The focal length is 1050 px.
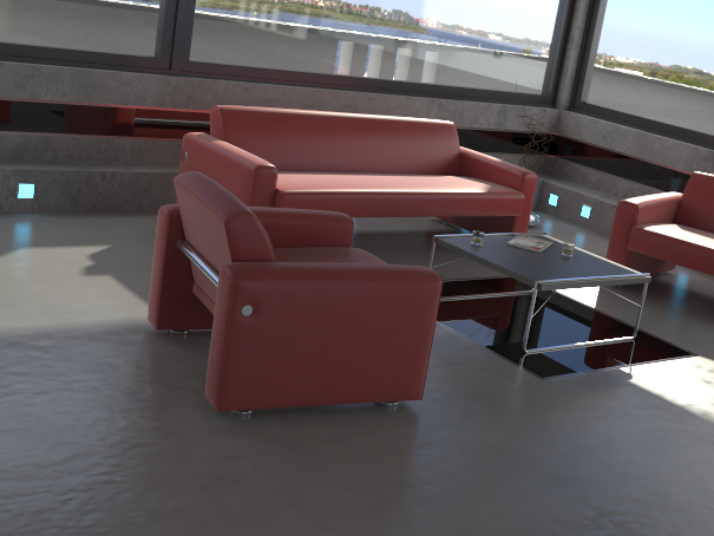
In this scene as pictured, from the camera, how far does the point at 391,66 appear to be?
30.4ft

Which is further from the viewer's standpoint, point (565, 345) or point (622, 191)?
point (622, 191)

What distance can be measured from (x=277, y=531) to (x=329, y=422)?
3.29 ft

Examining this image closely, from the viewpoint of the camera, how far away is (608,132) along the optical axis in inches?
392

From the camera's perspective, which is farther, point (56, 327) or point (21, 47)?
point (21, 47)

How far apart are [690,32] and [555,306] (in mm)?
3774

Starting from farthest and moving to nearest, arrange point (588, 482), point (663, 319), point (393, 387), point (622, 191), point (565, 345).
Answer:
point (622, 191), point (663, 319), point (565, 345), point (393, 387), point (588, 482)

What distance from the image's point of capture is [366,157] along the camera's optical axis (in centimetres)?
811

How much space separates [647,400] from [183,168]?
3667mm

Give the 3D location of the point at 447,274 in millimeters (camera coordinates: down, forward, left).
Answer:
(46, 7410, -646)

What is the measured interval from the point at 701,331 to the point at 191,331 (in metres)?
3.50

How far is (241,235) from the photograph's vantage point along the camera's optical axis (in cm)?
453

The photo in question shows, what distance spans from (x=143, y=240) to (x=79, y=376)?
238cm

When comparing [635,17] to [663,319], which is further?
[635,17]

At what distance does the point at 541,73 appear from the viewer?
10361 mm

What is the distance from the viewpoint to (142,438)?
4300 millimetres

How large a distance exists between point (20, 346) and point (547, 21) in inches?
268

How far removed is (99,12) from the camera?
25.1 feet

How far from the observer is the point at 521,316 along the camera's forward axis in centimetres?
669

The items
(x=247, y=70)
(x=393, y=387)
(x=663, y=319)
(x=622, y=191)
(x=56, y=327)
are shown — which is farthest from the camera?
(x=622, y=191)

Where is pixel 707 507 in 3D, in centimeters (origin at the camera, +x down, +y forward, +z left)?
(102, 441, -150)

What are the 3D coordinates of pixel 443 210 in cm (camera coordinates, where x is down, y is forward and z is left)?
(-42, 764, -63)

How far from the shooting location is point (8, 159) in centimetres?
742
